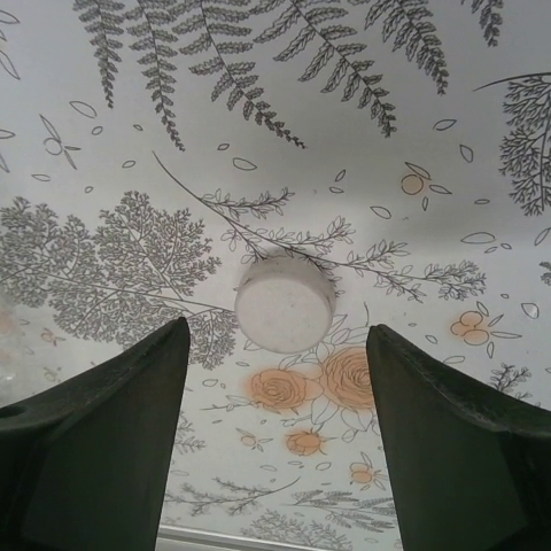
how far in front of the tool tip is the white bottle cap at <286, 299>, along the approach
(in cm) -> 2.1
By how much, and which way, is the white bottle cap at <286, 299> off to the side of the gripper in cm? -> 0.3 to the right
